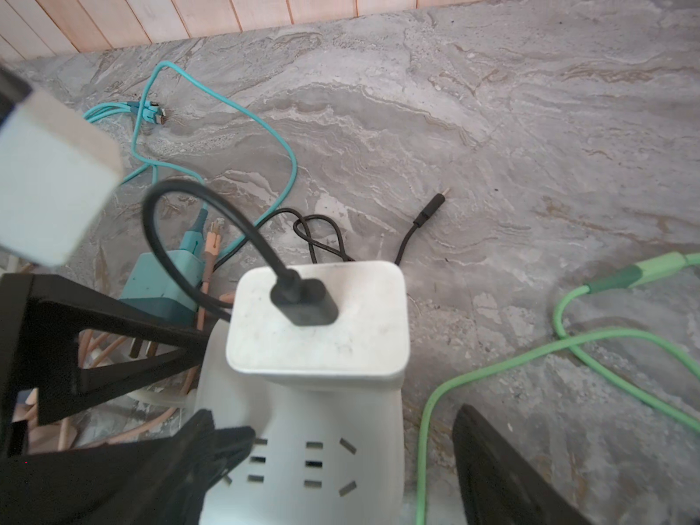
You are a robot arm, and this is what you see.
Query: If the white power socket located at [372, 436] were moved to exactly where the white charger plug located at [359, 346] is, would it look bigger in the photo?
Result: yes
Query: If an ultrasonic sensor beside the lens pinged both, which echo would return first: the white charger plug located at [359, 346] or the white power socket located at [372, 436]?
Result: the white charger plug
